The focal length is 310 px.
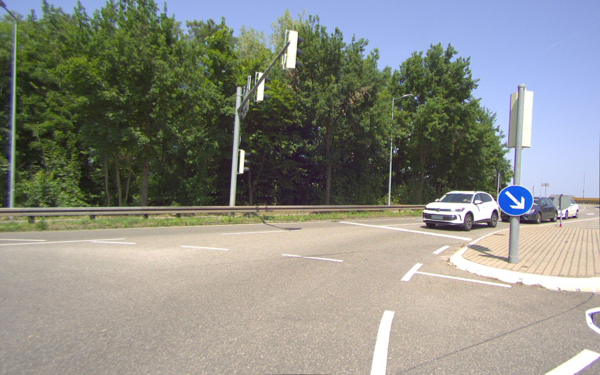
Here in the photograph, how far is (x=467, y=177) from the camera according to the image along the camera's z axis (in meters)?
39.2

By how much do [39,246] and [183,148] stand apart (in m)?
10.7

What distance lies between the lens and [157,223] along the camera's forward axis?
42.9 ft

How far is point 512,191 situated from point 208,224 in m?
10.8

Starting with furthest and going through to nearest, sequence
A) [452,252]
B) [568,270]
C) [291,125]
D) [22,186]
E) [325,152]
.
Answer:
[325,152]
[291,125]
[22,186]
[452,252]
[568,270]

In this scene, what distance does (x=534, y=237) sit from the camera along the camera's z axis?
9.37m

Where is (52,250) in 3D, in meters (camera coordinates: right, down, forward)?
(-5.78, 1.36, 7.13)

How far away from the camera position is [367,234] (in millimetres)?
10266

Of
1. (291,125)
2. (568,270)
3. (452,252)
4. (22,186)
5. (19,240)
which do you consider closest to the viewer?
(568,270)

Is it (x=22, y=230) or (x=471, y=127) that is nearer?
(x=22, y=230)

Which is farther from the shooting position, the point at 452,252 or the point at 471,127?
the point at 471,127

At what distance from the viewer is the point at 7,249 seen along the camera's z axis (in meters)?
7.13

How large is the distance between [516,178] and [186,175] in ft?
63.2

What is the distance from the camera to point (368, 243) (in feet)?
27.6

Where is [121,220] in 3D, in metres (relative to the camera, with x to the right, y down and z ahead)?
(-7.49, 1.22, 12.74)

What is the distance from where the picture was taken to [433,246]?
8343mm

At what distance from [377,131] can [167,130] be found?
1191 centimetres

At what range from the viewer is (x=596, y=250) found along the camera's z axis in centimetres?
721

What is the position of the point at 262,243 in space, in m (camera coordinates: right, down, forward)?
(-1.05, 1.39, 8.22)

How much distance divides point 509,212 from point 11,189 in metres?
18.5

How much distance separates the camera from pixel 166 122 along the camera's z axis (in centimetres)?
1685

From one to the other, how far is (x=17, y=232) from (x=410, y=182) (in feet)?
85.4

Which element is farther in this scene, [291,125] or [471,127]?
[471,127]
